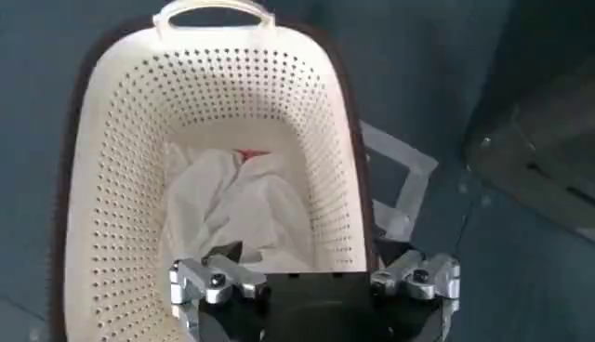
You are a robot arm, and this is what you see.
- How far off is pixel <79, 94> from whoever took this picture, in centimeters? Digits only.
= 33.1
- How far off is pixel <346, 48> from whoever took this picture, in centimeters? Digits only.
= 64.9
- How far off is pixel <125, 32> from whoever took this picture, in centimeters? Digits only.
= 35.1
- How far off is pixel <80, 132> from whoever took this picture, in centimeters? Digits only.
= 32.8
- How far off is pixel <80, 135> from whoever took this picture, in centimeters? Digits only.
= 32.8
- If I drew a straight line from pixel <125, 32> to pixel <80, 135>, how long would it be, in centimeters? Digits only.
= 12.8
